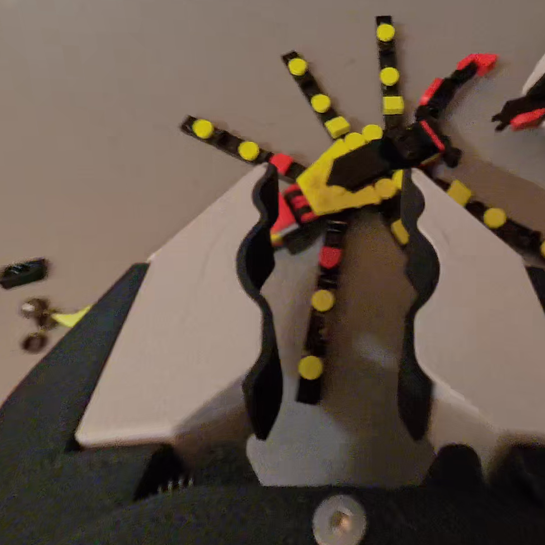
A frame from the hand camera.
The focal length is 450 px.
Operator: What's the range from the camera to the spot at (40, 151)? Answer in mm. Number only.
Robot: 219
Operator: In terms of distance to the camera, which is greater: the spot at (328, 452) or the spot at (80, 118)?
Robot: spot at (80, 118)
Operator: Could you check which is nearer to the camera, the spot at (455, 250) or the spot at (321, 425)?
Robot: spot at (455, 250)
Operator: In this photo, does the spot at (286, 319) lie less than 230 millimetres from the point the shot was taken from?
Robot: yes
